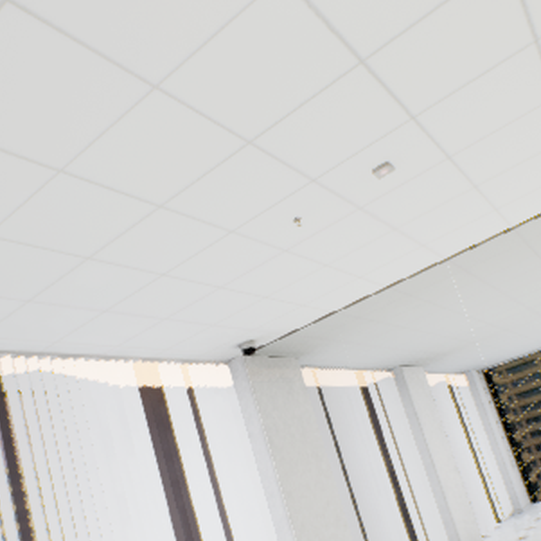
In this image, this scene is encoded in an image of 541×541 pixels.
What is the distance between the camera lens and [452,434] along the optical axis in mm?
11744

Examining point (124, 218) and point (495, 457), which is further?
point (495, 457)

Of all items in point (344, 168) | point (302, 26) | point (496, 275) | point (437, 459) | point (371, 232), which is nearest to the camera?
point (302, 26)

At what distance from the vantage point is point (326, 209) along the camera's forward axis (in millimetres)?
3068

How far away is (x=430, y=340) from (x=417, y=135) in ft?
16.7

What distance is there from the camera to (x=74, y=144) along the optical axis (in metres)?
2.08

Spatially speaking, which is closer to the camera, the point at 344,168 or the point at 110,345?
the point at 344,168

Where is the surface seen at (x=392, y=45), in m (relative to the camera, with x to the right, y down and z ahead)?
(0.41, -0.72, 2.11)

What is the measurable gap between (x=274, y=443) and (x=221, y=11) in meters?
4.00

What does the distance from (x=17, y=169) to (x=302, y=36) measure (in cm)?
106

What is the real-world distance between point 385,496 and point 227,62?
7.77 metres

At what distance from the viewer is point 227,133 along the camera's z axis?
227cm

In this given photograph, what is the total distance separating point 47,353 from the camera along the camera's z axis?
149 inches

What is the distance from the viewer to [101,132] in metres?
2.06

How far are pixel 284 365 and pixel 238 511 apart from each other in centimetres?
154

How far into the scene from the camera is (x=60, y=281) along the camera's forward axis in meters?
2.93

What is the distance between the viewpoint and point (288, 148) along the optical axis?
8.11 ft

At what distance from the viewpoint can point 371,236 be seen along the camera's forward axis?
357 cm

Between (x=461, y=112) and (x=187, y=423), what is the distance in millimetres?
3979

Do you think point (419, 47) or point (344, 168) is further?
point (344, 168)

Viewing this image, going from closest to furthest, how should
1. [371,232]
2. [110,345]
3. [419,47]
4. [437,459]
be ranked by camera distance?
[419,47]
[371,232]
[110,345]
[437,459]

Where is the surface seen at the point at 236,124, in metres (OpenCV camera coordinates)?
(-0.12, -0.50, 2.24)

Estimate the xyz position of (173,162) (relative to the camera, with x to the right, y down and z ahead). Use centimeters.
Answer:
(-37, -39, 233)
